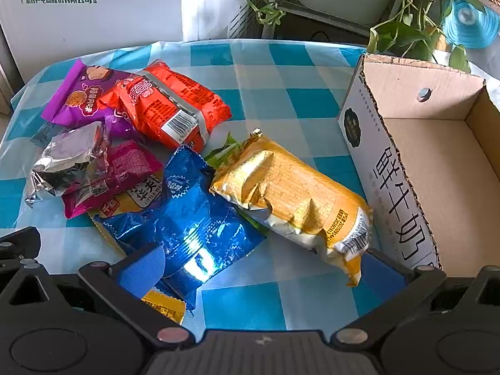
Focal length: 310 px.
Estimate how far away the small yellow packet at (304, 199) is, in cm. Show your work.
Actual span ≈ 4.9 cm
Edge pixels: (281, 235), (322, 173)
Apparent span = sqrt((322 - 281)^2 + (235 - 173)^2) = 74 px
Depth = focal length * actual span / apparent span = 310 * 4.9 / 74 = 20.5 cm
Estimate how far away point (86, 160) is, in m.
0.20
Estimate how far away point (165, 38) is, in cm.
40.0
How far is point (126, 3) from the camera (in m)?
0.36
